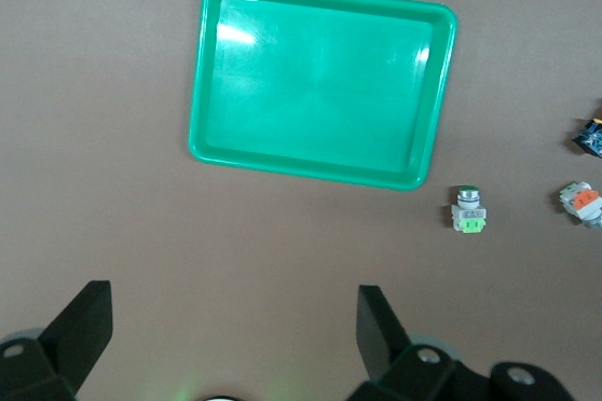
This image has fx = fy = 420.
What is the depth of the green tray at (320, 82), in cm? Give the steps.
Real span ≈ 33.4 cm
Edges: (197, 68), (441, 99)
Span in the image = √((441 - 197)² + (99 - 68)²) = 246 px
Distance from the camera = focal length × real span / span in the image = 420 × 33.4 / 246 = 57.0 cm
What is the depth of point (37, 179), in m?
0.64
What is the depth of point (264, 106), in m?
0.60
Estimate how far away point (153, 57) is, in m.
0.60
